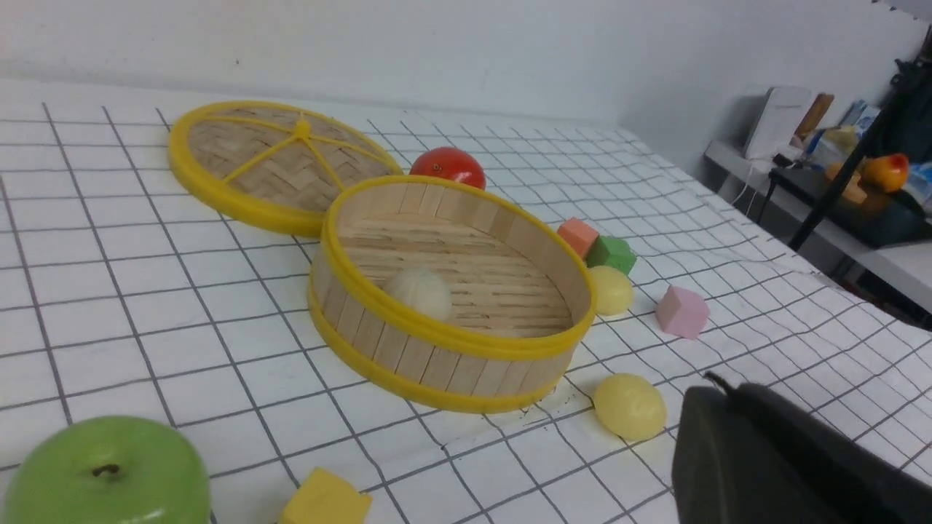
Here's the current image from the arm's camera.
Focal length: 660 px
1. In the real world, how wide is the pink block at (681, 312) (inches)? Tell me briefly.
1.8 inches
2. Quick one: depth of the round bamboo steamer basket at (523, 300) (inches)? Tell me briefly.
20.9 inches, roughly.
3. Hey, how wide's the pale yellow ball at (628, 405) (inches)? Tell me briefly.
About 2.1 inches across.
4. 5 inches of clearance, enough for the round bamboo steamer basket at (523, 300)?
Nope.
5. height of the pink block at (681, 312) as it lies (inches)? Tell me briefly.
It's 1.4 inches tall.
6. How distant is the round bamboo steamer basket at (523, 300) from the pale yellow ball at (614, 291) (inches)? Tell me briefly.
Best guess: 4.5 inches.
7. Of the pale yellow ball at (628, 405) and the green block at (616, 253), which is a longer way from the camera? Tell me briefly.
The more distant is the green block.
